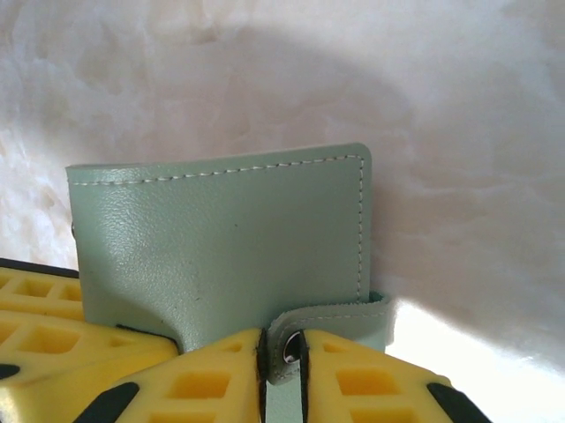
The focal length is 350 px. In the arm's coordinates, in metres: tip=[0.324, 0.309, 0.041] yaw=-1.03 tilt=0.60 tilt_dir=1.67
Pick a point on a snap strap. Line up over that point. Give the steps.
Snap strap: at (335, 317)
Spot straight below the gripper: (285, 346)
Error right in the picture ≈ 0.010 m
Error up in the picture ≈ 0.007 m
Picture right, in the arm's axes = (cos(yaw), sin(yaw)) = (cos(-1.03), sin(-1.03)) = (0.515, -0.857)
Picture up, in the arm's axes = (-sin(yaw), cos(yaw)) = (0.857, 0.515)
Move = error right · picture right + error up · picture up = 0.010 · (0.515, -0.857) + 0.007 · (0.857, 0.515) = (0.011, -0.005) m
Goal = tip + move = (0.324, 0.309) + (0.011, -0.005) = (0.335, 0.304) m
Distance to move = √(0.011² + (-0.005)²) = 0.012 m
Lined up already (within 0.02 m)? 0.012 < 0.02, so yes
